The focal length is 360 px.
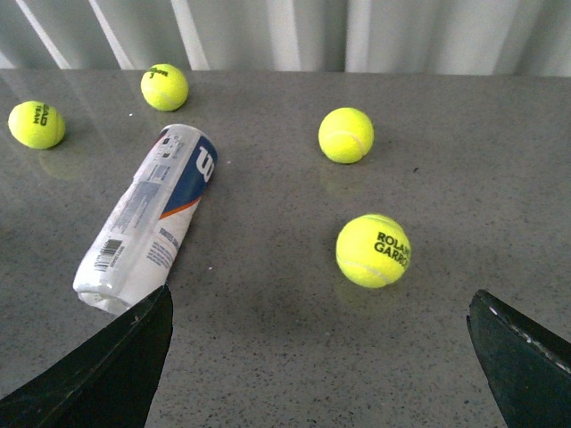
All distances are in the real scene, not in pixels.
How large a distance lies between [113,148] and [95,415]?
52.4cm

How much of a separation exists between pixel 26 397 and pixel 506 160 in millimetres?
504

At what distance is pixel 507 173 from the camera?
0.423 metres

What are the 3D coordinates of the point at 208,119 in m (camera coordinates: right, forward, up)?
(-0.120, 0.547, 0.153)

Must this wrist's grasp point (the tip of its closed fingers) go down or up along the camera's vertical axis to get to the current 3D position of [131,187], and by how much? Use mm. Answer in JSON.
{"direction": "up", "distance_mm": 54}

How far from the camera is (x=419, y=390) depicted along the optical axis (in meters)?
0.286

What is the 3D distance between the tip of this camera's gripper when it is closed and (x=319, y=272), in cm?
26.4

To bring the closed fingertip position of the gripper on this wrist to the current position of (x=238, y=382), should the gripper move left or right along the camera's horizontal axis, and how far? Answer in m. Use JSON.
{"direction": "left", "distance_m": 0.048}

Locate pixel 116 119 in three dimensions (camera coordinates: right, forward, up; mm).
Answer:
(-273, 568, 158)

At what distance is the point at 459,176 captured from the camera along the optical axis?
1.398 feet

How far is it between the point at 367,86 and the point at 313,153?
0.179 m

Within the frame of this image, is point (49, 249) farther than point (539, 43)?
No

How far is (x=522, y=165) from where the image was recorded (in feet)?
1.407

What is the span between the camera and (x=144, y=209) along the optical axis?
341mm

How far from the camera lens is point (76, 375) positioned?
0.215 feet

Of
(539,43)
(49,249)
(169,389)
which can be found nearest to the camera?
(169,389)

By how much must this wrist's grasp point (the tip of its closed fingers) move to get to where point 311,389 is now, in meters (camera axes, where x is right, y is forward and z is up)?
(0.013, 0.193, -0.120)

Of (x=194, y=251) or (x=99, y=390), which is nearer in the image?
(x=99, y=390)

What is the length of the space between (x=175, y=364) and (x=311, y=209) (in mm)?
214

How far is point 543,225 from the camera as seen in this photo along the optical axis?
373 millimetres

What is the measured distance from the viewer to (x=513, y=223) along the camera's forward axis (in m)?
0.377

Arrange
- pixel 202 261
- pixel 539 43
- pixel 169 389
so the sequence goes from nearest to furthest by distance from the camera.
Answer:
pixel 169 389 → pixel 202 261 → pixel 539 43

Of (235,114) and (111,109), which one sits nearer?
(235,114)

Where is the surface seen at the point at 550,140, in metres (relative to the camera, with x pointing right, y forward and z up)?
(0.341, 0.452, 0.100)

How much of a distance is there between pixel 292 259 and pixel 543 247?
0.255m

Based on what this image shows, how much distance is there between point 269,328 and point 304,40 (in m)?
0.460

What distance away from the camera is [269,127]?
518 millimetres
